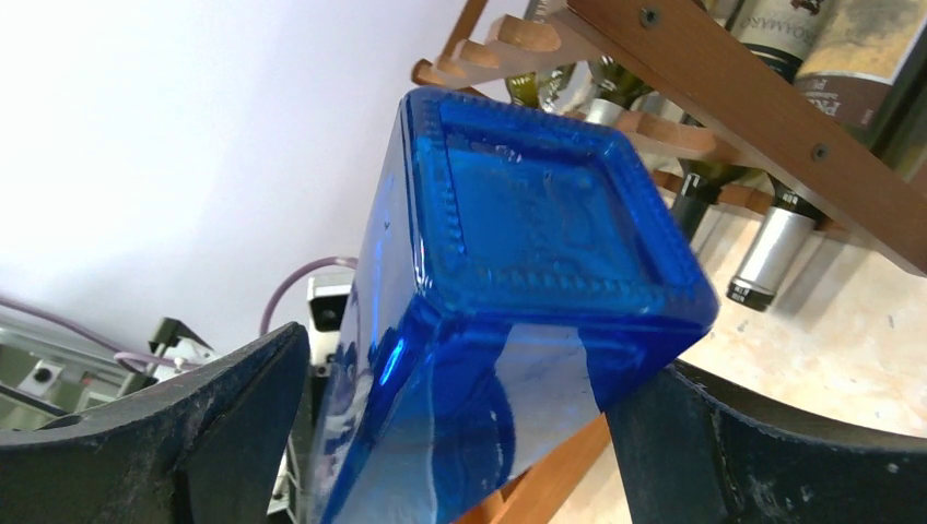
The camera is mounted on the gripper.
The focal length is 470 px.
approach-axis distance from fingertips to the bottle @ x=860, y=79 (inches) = 6.9
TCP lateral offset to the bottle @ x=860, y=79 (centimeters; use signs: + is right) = 23.4
